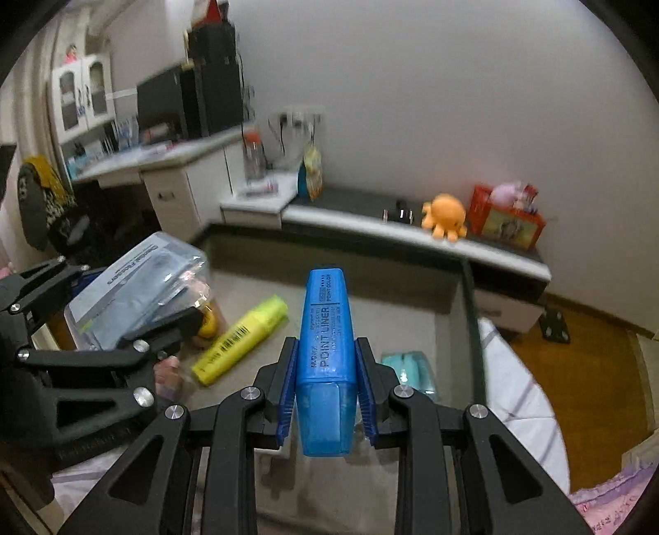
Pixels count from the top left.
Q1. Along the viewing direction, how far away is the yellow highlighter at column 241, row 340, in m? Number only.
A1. 0.197

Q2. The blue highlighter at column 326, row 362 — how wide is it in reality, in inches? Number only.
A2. 0.9

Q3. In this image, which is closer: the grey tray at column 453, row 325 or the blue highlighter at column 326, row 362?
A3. blue highlighter

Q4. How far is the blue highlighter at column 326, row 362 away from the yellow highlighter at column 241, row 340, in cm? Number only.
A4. 12.1

